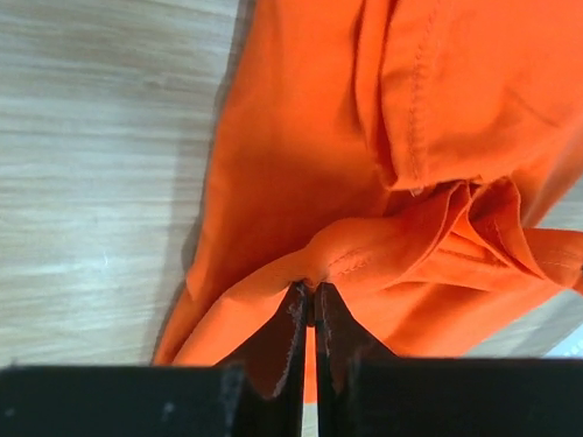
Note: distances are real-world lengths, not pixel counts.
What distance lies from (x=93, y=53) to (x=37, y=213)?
6.0cm

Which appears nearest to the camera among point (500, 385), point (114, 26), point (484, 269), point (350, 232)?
point (500, 385)

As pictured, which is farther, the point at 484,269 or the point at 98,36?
the point at 484,269

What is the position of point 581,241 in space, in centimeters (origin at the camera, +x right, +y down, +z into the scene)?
(14.5, 1.2, 21.8)

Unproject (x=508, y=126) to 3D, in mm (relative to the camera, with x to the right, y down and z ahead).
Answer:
(84, -36, 172)

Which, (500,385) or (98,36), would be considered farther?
(98,36)

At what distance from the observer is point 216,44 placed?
0.454 ft

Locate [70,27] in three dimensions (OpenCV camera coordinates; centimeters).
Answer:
(-5.7, -4.9, 12.3)

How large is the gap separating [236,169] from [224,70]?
0.120 feet

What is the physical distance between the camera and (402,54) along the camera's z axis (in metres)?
0.146

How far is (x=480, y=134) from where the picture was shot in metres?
0.169

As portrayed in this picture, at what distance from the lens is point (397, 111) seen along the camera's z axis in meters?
0.155

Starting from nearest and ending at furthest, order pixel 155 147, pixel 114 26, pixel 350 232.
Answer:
pixel 114 26
pixel 155 147
pixel 350 232

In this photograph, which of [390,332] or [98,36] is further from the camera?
[390,332]

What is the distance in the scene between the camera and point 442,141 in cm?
16.5

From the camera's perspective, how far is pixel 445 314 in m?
0.236

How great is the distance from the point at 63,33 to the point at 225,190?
0.071 metres

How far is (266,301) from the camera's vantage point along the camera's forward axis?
0.182m

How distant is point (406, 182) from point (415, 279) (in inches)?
2.29

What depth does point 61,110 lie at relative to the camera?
0.136m

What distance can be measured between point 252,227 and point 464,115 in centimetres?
9.2

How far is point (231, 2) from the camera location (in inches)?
5.17

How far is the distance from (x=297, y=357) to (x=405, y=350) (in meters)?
0.185
